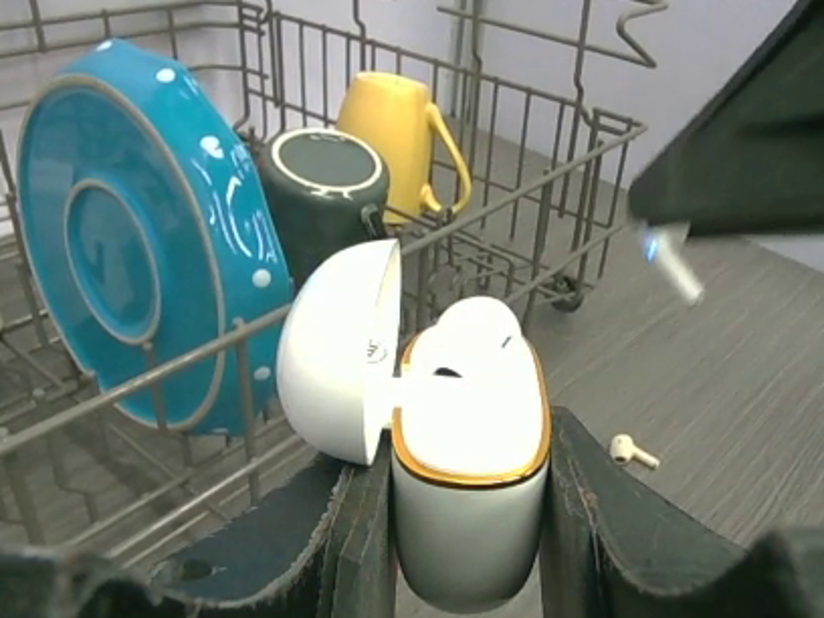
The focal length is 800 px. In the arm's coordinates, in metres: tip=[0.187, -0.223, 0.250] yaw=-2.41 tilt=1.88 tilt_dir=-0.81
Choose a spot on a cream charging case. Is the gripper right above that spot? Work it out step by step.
Cream charging case: at (465, 408)
Going straight down, the gripper lands at: (468, 424)
Error right in the image ~ -0.003 m
Error up in the image ~ -0.028 m (measured in the arm's xy plane; from this camera angle, the point appears above the landing spot)
Image right, in the arm's axes = (cos(yaw), sin(yaw)) = (cos(-2.41), sin(-2.41)) = (-0.744, -0.668)
Image up, in the arm's axes = (-sin(yaw), cos(yaw)) = (0.668, -0.744)
Move = error right * image right + error up * image up = -0.003 * (-0.744, -0.668) + (-0.028) * (0.668, -0.744) = (-0.016, 0.023) m
New position = tip + move = (0.187, -0.223) + (-0.016, 0.023) = (0.171, -0.200) m
Length of the move = sqrt((-0.016)**2 + 0.023**2) = 0.028 m
Lined up (within 0.02 m)? 0.028 >= 0.02, so no
